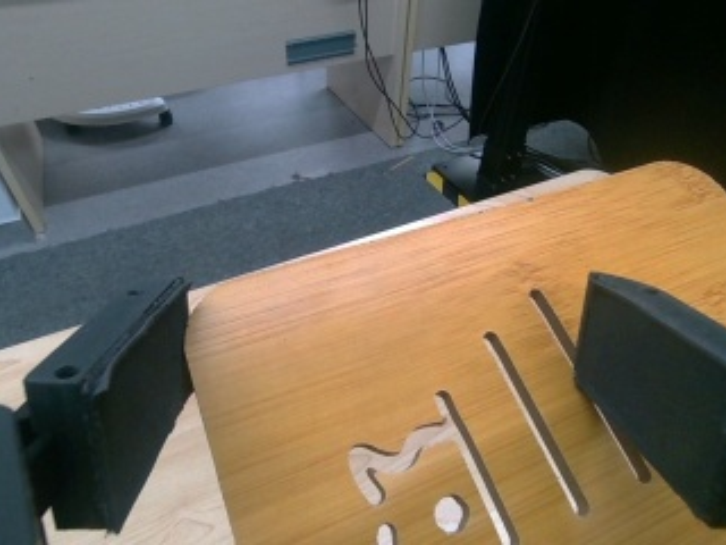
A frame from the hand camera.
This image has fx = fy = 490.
If you measured straight from pixel (x=78, y=121) to pixel (x=246, y=214) with a ruler, what would you get?
They're about 76 cm apart.
how far pixel (x=677, y=328) from pixel (x=153, y=89)
Around 141 cm.
Pixel (x=246, y=214) — depth?
Approximately 142 cm.
Range to pixel (x=277, y=507)?
About 8 cm from the camera.
between pixel (x=78, y=121) and pixel (x=153, y=89) which is further from camera
Looks like pixel (x=78, y=121).
